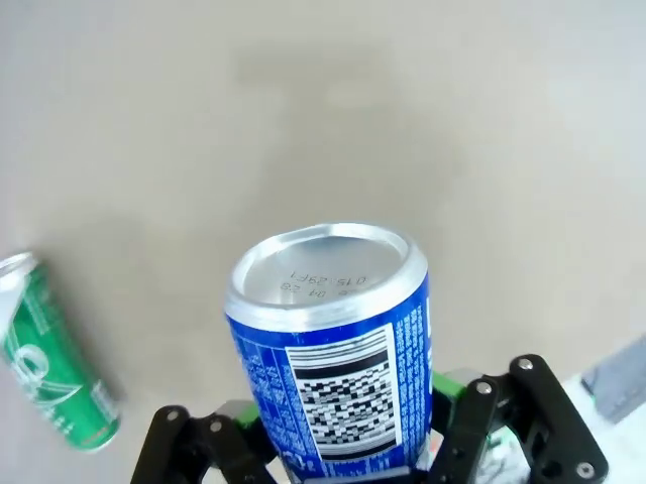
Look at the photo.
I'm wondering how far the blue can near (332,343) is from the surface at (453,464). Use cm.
I get 4.8 cm.

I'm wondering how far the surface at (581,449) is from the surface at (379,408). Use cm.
I get 6.1 cm.

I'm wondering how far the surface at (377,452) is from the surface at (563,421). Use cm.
I get 5.5 cm.

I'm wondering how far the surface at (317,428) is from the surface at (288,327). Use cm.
I get 3.0 cm.

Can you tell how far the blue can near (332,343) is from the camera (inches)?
About 3.0 in.

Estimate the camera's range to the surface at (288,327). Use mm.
I'd estimate 76 mm.

